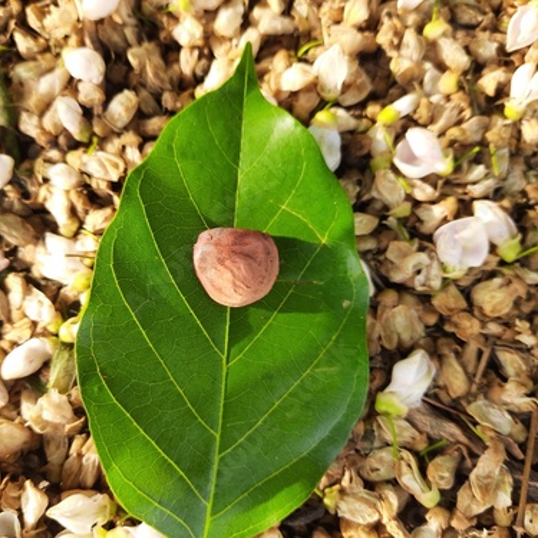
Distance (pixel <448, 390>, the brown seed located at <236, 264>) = 0.066m
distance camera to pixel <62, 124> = 0.241m
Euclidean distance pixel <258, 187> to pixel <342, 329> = 0.033m
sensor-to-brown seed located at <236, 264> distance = 0.202m
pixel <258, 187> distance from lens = 0.213m
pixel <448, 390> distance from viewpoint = 0.238m
